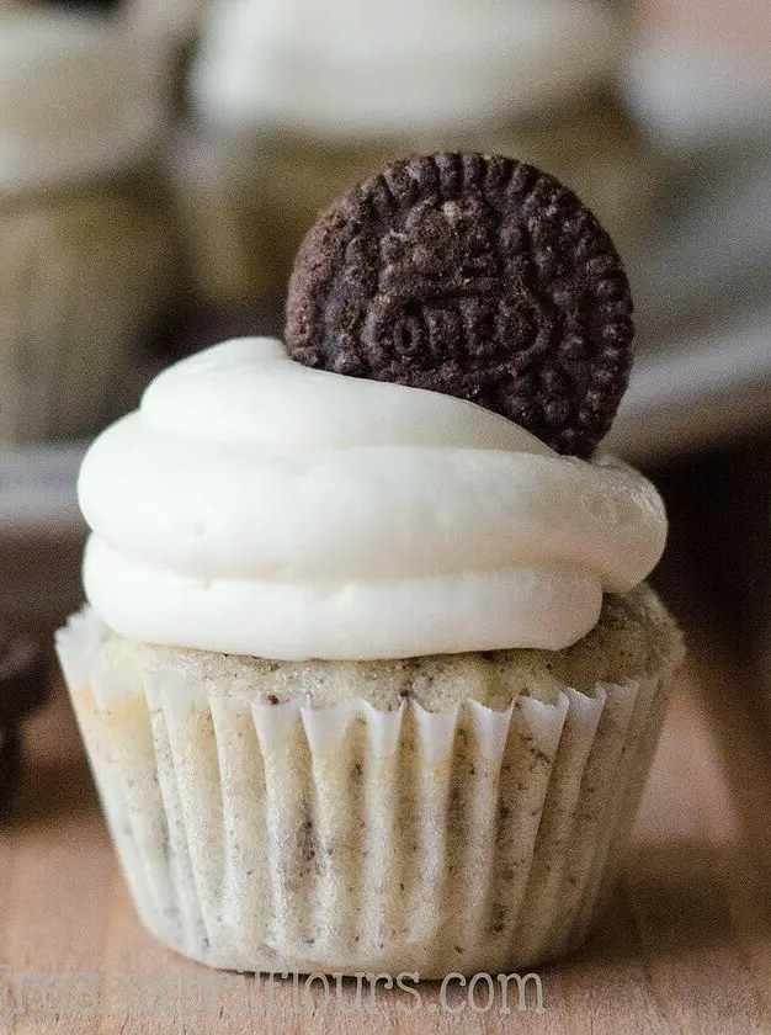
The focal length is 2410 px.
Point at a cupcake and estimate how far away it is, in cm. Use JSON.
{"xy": [383, 598], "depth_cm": 17.4}
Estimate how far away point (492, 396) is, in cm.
18.4
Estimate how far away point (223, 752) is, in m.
0.180
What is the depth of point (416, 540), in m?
0.173
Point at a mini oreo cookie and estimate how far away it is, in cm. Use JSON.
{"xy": [471, 295], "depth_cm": 18.3}
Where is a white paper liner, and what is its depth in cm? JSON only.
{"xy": [362, 817], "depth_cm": 18.0}
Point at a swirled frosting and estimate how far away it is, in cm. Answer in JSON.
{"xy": [350, 520], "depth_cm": 17.2}
